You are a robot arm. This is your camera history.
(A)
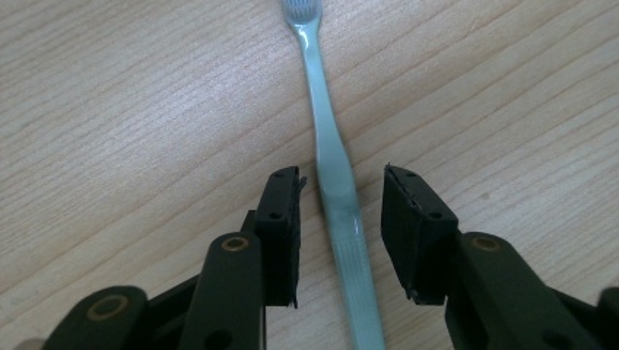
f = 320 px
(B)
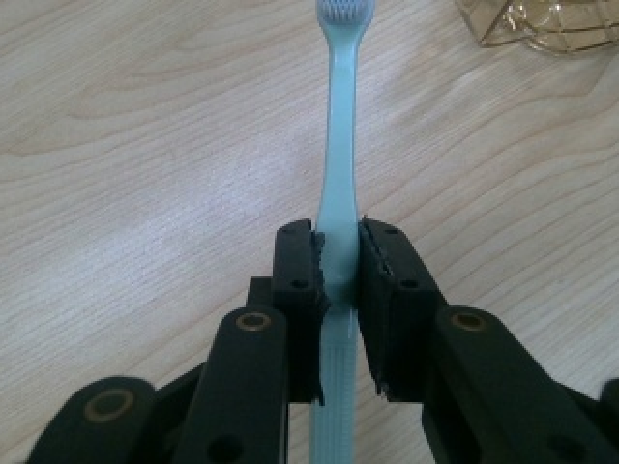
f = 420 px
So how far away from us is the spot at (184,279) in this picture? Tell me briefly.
Estimated at 6.7 inches.
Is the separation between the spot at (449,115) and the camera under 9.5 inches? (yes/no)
Yes.
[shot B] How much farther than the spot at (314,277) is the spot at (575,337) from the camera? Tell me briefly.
Roughly 3.8 inches farther from the camera.
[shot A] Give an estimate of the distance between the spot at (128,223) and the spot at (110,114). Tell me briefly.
Straight line: 1.6 inches.
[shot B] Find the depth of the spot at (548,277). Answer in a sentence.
I'd say 7.0 inches.
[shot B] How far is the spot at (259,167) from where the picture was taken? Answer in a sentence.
That's 6.9 inches.
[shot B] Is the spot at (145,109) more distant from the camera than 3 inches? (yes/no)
Yes.
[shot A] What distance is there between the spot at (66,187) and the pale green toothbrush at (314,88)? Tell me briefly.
roughly 3.8 inches
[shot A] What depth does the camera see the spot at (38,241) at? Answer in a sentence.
It's 4.7 inches away.
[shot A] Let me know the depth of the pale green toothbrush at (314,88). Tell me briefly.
Approximately 4.3 inches.
